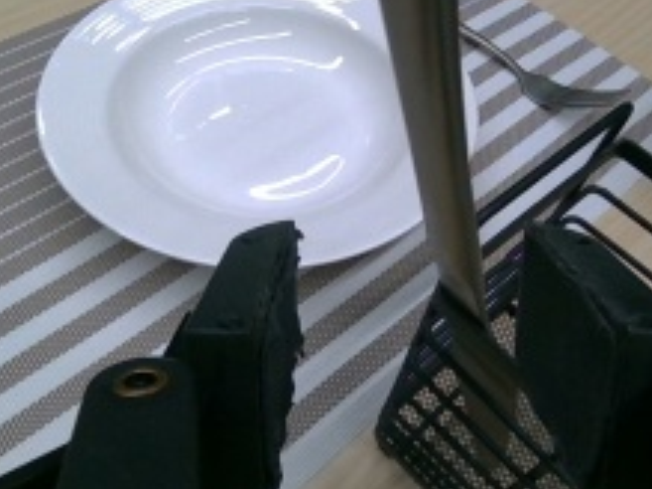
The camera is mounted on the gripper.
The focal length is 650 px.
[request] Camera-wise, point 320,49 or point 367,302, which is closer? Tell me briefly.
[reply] Going with point 367,302.
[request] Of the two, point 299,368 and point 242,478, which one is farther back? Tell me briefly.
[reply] The farther one is point 299,368.
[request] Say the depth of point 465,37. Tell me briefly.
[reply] Its depth is about 40.5 cm.
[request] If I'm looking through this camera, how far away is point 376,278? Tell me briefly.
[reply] Somewhere near 30.2 cm.
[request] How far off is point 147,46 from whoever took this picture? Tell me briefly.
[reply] Looks like 34.5 cm.
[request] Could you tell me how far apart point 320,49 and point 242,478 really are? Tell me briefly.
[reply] Roughly 32.5 cm in a straight line.
